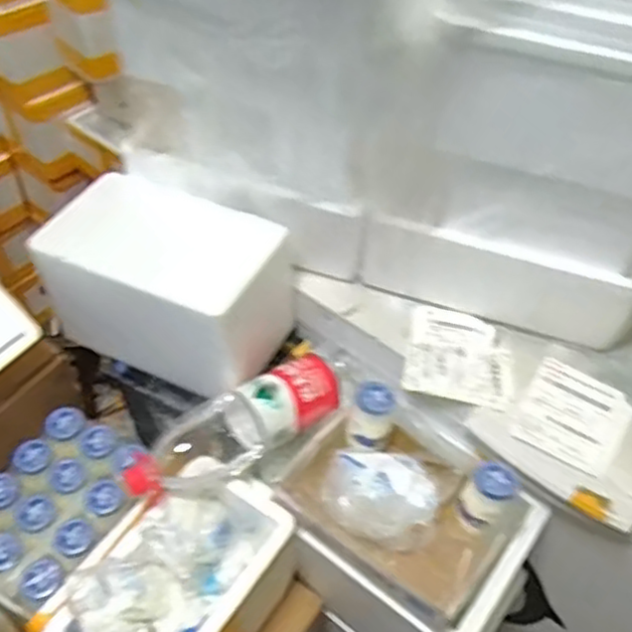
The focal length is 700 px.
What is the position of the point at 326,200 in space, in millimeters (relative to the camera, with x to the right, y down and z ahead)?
(13, -146, 878)

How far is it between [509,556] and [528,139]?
475mm

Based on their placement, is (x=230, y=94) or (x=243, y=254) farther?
(x=243, y=254)

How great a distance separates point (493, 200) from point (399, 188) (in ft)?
0.363

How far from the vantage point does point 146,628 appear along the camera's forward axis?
0.725 metres

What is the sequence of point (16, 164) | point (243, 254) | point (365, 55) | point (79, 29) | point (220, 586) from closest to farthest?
point (365, 55)
point (220, 586)
point (243, 254)
point (79, 29)
point (16, 164)

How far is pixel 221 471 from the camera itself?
837mm

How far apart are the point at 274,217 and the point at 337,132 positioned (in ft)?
0.552

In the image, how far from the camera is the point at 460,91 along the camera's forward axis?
0.697 m

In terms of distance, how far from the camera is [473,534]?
802mm

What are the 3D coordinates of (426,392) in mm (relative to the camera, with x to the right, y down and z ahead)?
(135, 92, 852)

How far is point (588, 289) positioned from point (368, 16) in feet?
1.360

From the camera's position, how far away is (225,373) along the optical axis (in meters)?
0.986

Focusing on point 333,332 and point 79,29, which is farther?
point 79,29

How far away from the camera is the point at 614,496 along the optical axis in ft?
2.541

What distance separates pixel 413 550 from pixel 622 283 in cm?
39.5

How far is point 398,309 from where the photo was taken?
93.7cm

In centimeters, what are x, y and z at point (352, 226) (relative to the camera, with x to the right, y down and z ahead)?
(4.7, -11.6, 89.9)

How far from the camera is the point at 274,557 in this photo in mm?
779

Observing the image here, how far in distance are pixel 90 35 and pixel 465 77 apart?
0.798 metres

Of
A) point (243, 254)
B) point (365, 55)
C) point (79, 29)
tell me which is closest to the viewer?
point (365, 55)

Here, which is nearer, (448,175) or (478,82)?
(478,82)

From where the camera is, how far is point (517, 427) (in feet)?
2.704
